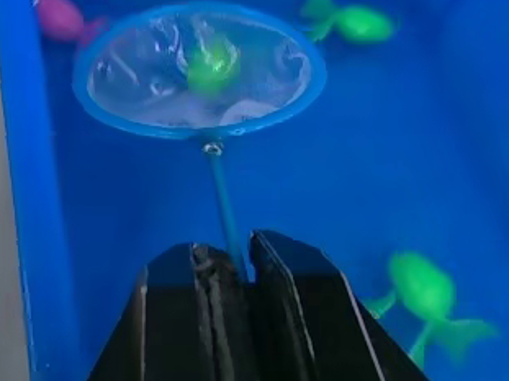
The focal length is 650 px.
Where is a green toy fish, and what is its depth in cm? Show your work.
Position in the image: (360, 25)
Opposite edges: (304, 4), (377, 42)
Size in pixels = √((377 − 304)² + (42 − 4)²) = 82 px
True size ≈ 3.4 cm
Distance = focal length × true size / size in pixels = 650 × 3.4 / 82 = 27.0 cm
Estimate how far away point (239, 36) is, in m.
0.202
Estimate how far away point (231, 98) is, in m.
0.190
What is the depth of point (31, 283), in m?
0.134
